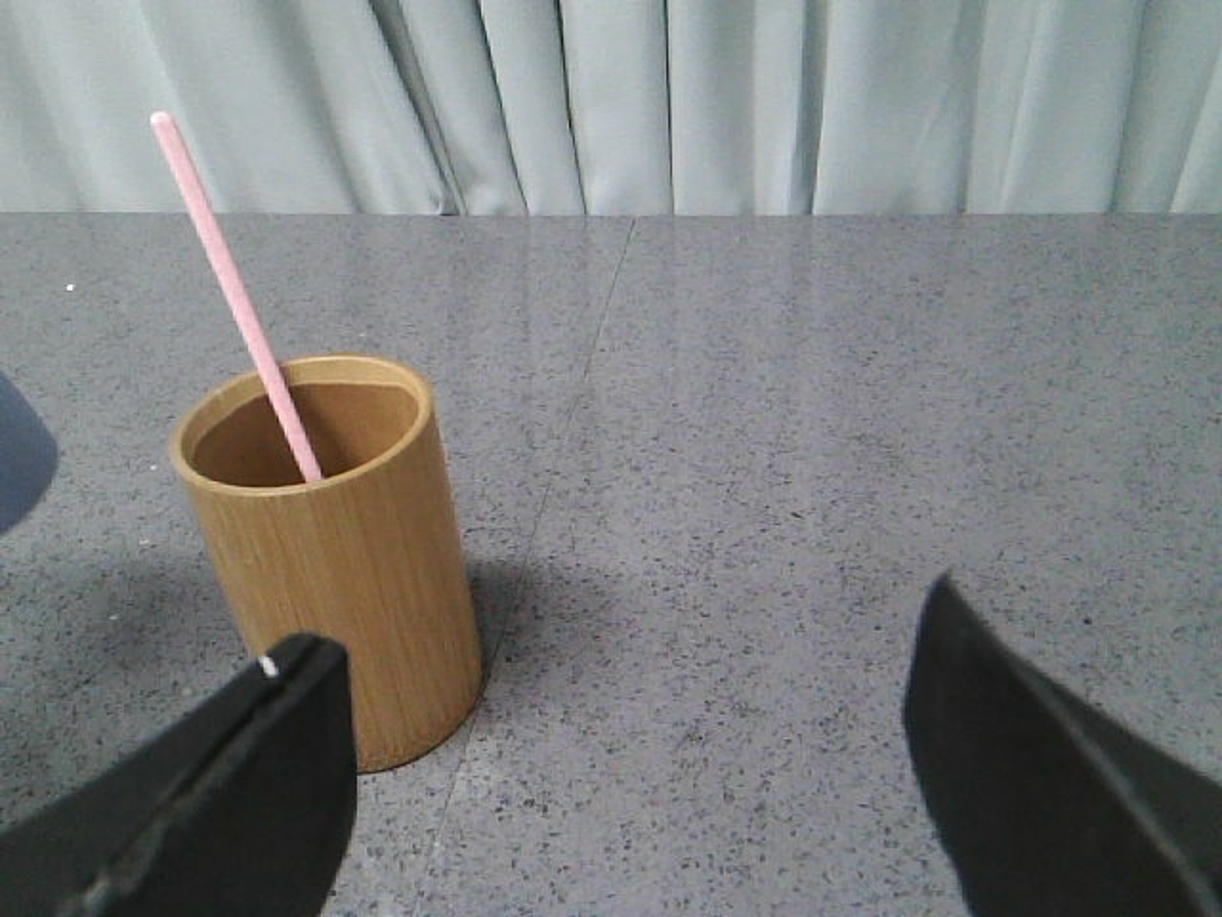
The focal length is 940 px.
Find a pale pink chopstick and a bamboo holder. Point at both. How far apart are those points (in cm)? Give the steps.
Pale pink chopstick: pixel (167, 132), depth ≈ 30.5 cm
Bamboo holder: pixel (350, 558), depth ≈ 28.9 cm
Difference in the image plane ≈ 14.9 cm
Depth difference = 30.5 − 28.9 = 1.6 cm
Total distance = √(difference in the image plane² + depth difference²) = √(14.9² + 1.6²) = 15.0 cm
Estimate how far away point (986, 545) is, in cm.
42.2
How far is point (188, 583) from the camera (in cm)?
43.2
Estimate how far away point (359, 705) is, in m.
0.32
